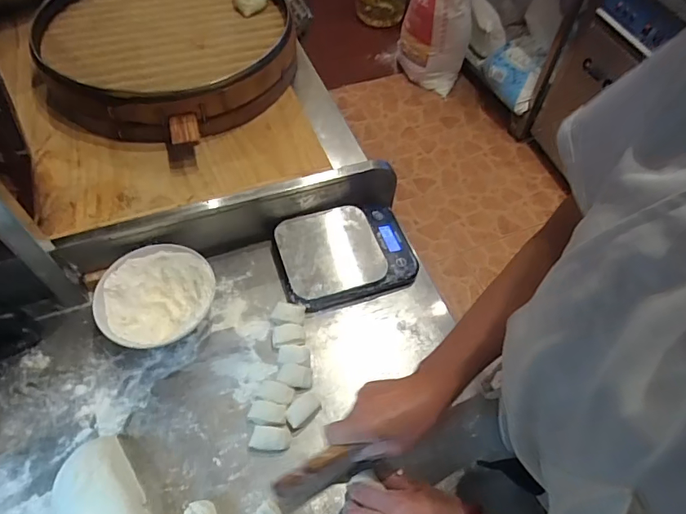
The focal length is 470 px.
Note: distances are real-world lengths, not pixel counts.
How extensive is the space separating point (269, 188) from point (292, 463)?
1.184 feet

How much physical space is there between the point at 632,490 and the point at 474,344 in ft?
0.781

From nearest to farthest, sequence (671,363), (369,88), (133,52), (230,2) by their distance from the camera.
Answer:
(671,363) → (133,52) → (230,2) → (369,88)

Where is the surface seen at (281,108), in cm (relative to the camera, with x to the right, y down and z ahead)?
(-11.7, -28.2, 89.0)

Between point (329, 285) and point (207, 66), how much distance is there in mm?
511

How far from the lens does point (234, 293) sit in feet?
2.197

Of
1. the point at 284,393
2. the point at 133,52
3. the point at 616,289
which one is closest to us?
the point at 616,289

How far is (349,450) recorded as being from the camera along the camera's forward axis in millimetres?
479

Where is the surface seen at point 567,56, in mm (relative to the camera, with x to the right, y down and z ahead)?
(670, -599, 1396)

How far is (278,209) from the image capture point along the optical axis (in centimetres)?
69.6

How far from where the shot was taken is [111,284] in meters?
0.606

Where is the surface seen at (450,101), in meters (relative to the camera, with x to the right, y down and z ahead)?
(0.458, -0.664, 1.995)

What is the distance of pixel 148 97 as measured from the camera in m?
0.754

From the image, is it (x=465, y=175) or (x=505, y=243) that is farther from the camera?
(x=465, y=175)

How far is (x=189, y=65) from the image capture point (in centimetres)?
86.6

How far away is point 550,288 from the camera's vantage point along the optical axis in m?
0.324

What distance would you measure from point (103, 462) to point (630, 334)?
511 millimetres

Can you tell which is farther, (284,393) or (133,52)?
(133,52)

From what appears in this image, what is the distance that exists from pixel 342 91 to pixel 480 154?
65.2 cm

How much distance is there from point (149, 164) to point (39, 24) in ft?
1.297

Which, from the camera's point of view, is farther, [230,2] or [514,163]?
[514,163]

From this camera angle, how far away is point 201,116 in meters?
0.813

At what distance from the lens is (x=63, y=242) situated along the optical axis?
0.596 meters
